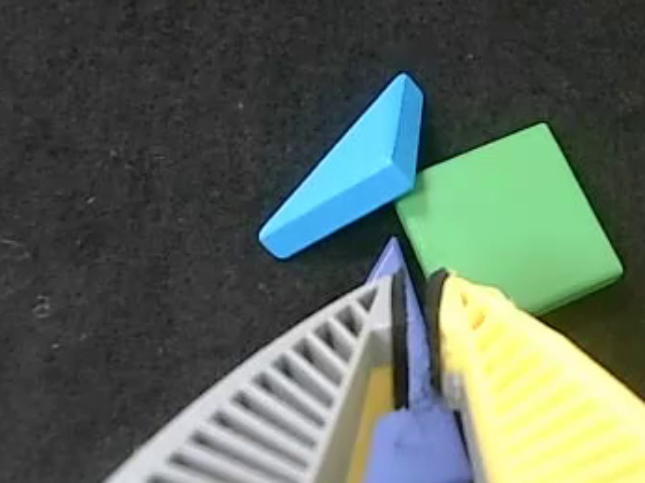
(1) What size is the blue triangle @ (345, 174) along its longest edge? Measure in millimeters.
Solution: Around 39 millimeters
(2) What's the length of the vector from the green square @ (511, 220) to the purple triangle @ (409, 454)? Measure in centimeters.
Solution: Around 4.8 centimeters
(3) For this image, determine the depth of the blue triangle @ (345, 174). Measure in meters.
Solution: Around 0.165 meters
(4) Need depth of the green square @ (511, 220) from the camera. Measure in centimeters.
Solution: Around 16.7 centimeters
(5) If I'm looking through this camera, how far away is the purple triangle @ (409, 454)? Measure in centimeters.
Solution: Around 14.9 centimeters
